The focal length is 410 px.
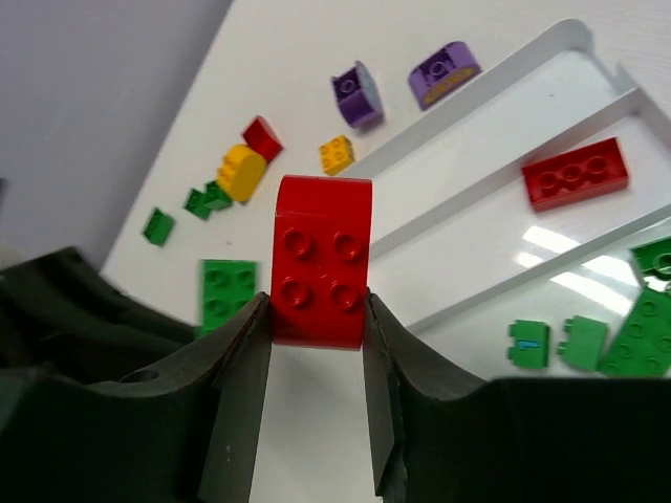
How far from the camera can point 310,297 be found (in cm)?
13.7

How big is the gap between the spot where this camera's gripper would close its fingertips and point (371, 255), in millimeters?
245

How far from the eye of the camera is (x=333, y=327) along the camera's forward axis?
0.455ft

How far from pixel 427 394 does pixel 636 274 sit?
28.7 centimetres

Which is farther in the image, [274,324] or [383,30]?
[383,30]

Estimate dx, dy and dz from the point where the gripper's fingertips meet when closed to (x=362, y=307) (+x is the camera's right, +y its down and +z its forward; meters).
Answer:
(0.015, 0.000, -0.011)

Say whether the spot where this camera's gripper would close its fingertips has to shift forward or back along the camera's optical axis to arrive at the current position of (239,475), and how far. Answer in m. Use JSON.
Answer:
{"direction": "back", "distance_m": 0.055}

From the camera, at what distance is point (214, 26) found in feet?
2.175

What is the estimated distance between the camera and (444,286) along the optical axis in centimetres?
35.1

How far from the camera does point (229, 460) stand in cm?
8.6

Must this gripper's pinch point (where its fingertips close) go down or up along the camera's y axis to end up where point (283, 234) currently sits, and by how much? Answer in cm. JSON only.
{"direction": "up", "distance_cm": 2.4}

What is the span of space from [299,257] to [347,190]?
29 millimetres

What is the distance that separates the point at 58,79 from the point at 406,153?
1.645 ft

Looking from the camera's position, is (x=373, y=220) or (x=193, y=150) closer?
(x=373, y=220)

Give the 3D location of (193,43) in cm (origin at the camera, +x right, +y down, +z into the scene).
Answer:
(-22.9, -34.5, 65.5)

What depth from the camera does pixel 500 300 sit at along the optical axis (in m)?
0.323

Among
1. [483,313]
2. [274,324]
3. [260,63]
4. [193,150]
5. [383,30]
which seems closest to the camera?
[274,324]

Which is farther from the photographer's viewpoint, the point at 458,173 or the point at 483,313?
the point at 458,173

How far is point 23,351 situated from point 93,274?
0.196ft

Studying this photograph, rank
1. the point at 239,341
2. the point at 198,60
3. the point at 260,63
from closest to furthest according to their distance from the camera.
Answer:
the point at 239,341 → the point at 260,63 → the point at 198,60

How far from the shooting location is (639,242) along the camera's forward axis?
0.913 ft

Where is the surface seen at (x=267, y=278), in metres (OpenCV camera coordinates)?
(-0.078, 0.024, 0.473)

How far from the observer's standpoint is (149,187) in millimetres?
658

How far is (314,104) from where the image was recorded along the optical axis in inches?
19.15

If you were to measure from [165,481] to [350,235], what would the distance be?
0.295 ft

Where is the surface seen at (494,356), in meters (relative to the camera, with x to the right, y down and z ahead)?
(0.123, 0.077, 0.317)

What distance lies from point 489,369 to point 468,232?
11.3 cm
